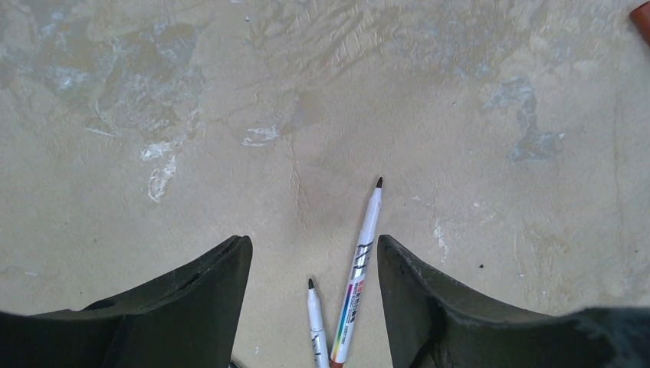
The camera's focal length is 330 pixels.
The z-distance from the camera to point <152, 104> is 21.3 centimetres.
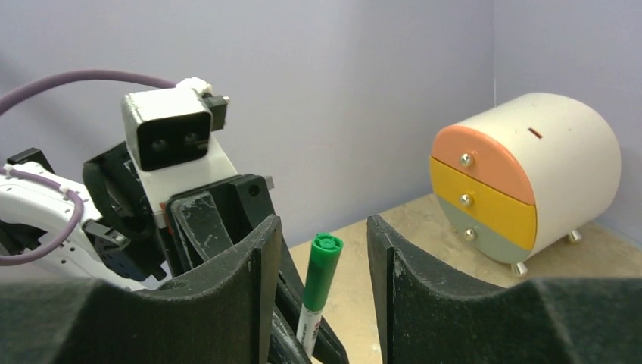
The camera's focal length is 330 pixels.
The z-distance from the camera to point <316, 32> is 62.9 centimetres.
